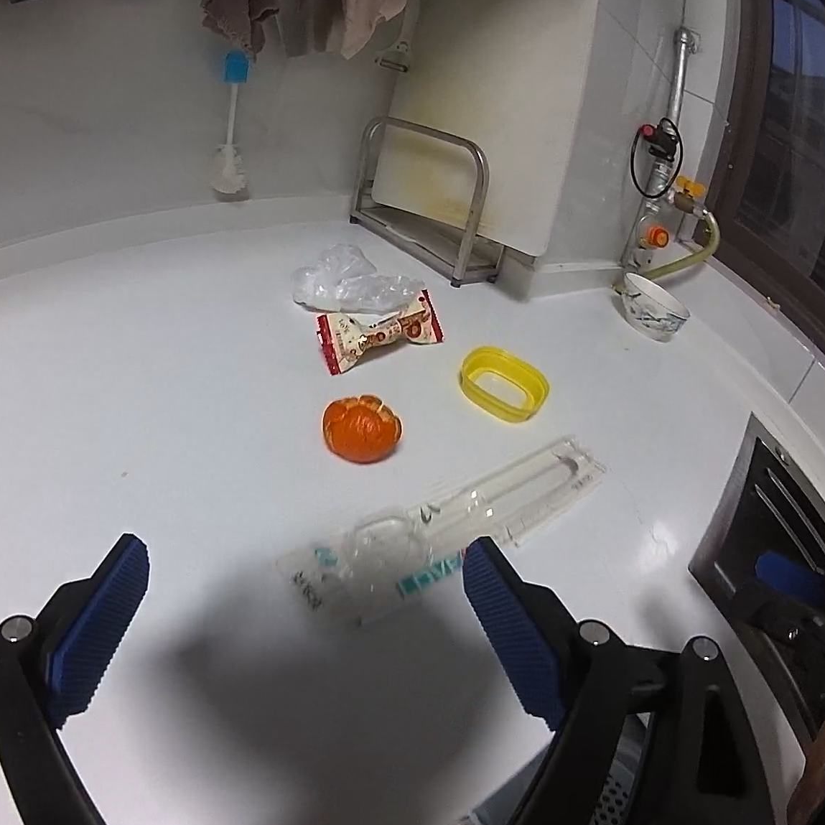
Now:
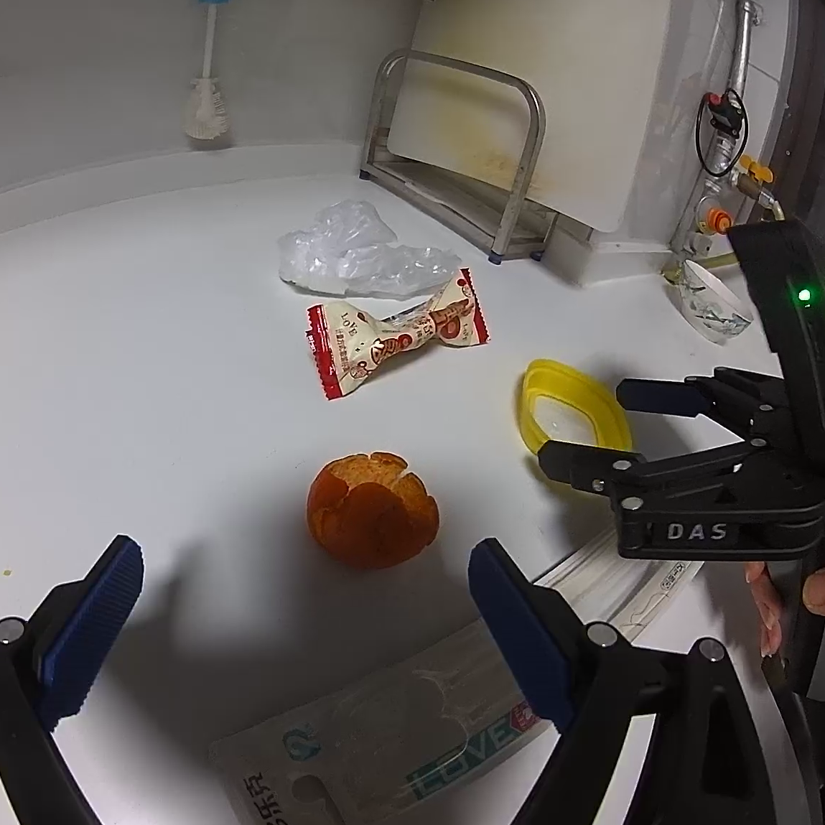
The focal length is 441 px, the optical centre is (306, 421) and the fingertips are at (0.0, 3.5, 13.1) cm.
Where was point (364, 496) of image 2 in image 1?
[356, 413]
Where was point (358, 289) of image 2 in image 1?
[349, 307]
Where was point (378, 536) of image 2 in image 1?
[365, 434]
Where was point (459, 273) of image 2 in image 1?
[420, 293]
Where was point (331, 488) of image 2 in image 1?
[336, 409]
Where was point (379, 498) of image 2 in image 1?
[366, 415]
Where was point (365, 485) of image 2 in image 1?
[357, 407]
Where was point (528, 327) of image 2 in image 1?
[475, 330]
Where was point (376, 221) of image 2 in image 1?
[361, 258]
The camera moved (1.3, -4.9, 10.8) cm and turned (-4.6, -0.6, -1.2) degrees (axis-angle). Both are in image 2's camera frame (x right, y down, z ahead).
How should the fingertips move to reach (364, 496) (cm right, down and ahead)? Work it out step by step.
In image 1: (356, 413)
Lens distortion: small
Without the rotation = (356, 413) rotated by (4.6, 0.6, 1.2) degrees = (361, 379)
Disparity in y = 379 − 496 = -117 px
Pixels from centre = 379 − 421 = -42 px
Depth = (focal length × move down − pixels from centre × move ahead) ÷ disparity = (441 × (-4.9) − (-42) × 10.8) ÷ (-117) = (-2160.9 − (-453.6)) ÷ (-117) = -1707.3 ÷ (-117) = 14.6 cm
Right of the camera = (x − centre x) × depth ÷ focal length = (364 − 306) × 14.6 ÷ 441 = 1.9 cm
Down from the camera = (y − centre y) × depth ÷ focal length = (496 − 421) × 14.6 ÷ 441 = 2.5 cm
From the fingertips = (right, down, depth) − fingertips = (1.9, 2.5, 14.6) − (0.0, 3.5, 13.1) = (1.9, -1.0, 1.5) cm
Between the fingers? no
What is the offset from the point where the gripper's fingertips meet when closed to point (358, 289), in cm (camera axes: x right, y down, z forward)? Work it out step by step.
In image 1: (349, 307)
Lens distortion: small
Without the rotation = (349, 307) rotated by (4.6, 0.6, 1.2) degrees = (358, 269)
Disparity in y = 269 − 289 = -20 px
Pixels from centre = 269 − 421 = -152 px
Depth = (focal length × move down − pixels from centre × move ahead) ÷ disparity = (441 × (-4.9) − (-152) × 10.8) ÷ (-20) = (-2160.9 − (-1641.6)) ÷ (-20) = -519.3 ÷ (-20) = 26.0 cm
Right of the camera ≈ 3.2 cm
Down from the camera ≈ -8.1 cm
From the fingertips = (right, down, depth) − fingertips = (3.2, -8.1, 26.0) − (0.0, 3.5, 13.1) = (3.2, -11.6, 12.9) cm
Between the fingers? no
